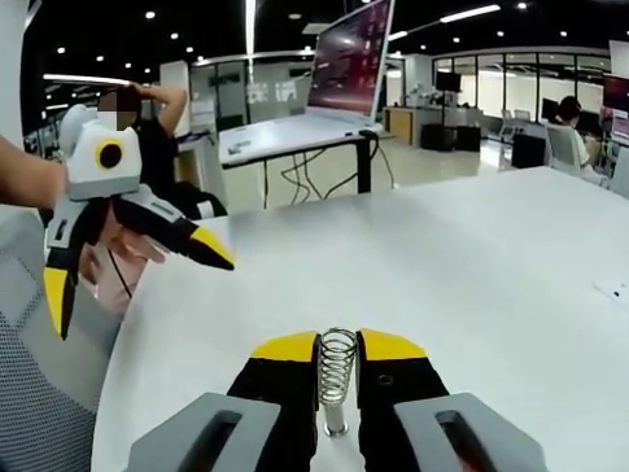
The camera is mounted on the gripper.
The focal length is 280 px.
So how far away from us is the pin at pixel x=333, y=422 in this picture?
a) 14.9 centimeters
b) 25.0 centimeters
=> a
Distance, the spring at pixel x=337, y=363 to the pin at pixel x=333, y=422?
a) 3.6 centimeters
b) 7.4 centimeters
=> b
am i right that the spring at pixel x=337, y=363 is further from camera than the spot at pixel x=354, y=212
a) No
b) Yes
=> a
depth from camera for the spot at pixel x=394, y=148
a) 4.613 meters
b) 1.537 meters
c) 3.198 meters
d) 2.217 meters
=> a
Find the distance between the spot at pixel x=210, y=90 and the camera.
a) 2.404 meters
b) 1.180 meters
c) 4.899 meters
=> c
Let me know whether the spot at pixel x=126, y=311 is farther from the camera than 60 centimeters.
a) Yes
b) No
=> b
